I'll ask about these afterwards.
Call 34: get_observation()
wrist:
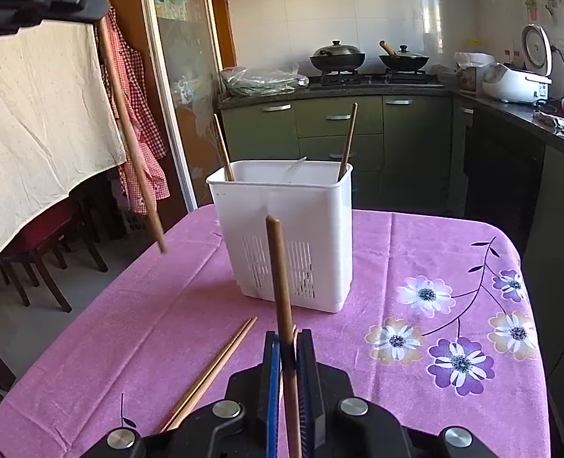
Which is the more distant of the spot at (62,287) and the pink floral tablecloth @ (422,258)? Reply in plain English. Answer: The spot at (62,287) is further away.
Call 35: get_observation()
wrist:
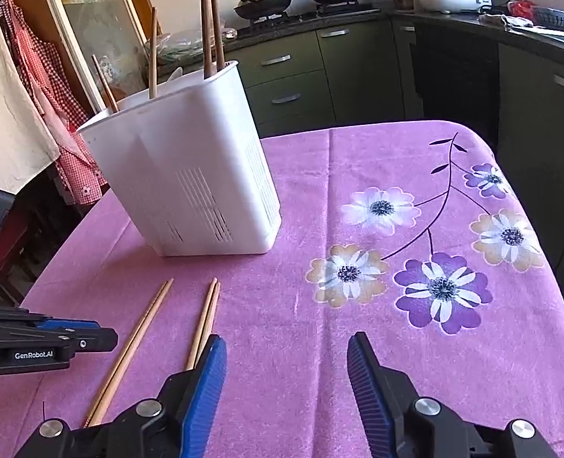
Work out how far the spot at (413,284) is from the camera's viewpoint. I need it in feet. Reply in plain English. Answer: Somewhere near 0.7 feet.
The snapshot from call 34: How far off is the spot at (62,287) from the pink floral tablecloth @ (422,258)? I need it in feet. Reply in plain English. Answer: That's roughly 6.9 feet.
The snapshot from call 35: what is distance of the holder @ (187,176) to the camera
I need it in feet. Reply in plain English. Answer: Its depth is about 0.8 feet.
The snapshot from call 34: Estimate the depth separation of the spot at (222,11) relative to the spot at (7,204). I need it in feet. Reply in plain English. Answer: Depth difference is 3.5 feet.
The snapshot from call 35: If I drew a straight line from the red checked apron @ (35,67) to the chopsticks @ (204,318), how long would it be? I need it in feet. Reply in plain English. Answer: Around 4.2 feet.
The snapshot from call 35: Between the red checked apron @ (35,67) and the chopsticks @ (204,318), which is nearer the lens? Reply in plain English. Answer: The chopsticks, I think.
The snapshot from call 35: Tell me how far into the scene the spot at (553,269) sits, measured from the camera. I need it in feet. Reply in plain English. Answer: Somewhere near 2.4 feet.
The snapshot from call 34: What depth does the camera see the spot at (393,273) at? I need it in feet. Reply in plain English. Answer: 1.4 feet, roughly.
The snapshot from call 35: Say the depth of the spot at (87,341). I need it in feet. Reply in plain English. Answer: It's 0.7 feet away.
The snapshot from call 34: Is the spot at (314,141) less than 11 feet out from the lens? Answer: yes
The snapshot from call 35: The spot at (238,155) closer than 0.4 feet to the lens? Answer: no
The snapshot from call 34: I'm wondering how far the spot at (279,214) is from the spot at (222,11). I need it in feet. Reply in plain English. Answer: Just about 7.0 feet.
